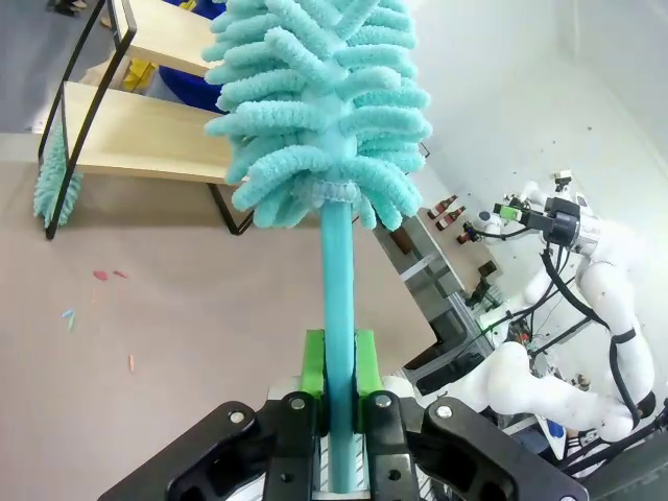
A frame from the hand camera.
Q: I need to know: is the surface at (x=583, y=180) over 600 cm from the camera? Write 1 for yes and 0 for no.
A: 0
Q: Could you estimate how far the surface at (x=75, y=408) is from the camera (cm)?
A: 38.0 cm.
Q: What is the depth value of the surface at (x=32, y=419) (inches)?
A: 12.9 in.
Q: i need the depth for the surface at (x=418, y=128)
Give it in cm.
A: 10.8 cm.
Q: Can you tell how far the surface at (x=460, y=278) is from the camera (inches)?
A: 79.9 in.
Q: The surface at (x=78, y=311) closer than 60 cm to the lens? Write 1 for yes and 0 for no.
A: 1
